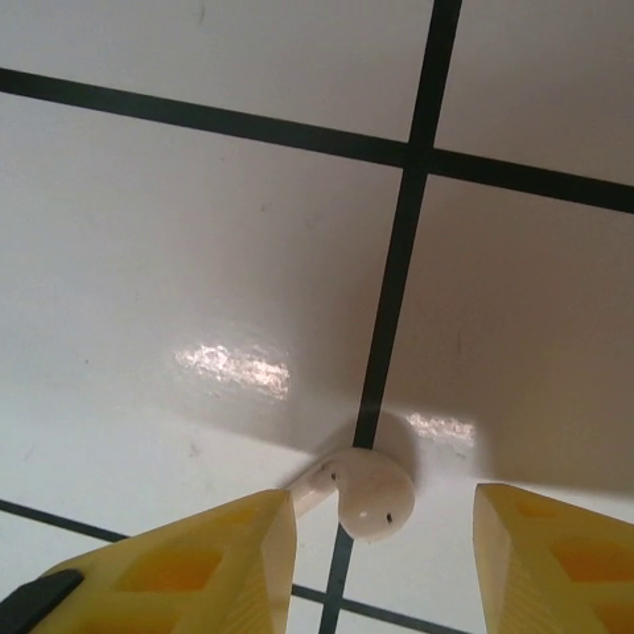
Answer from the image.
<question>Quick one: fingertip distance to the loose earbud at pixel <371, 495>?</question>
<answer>7 mm</answer>
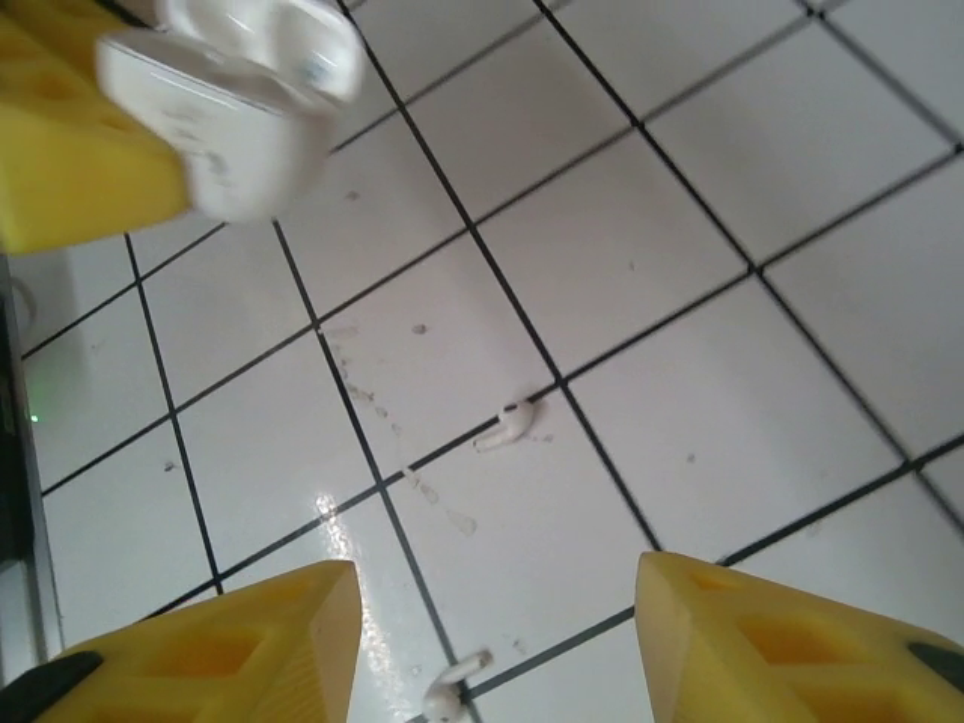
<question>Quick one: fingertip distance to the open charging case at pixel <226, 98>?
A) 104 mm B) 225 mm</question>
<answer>A)</answer>
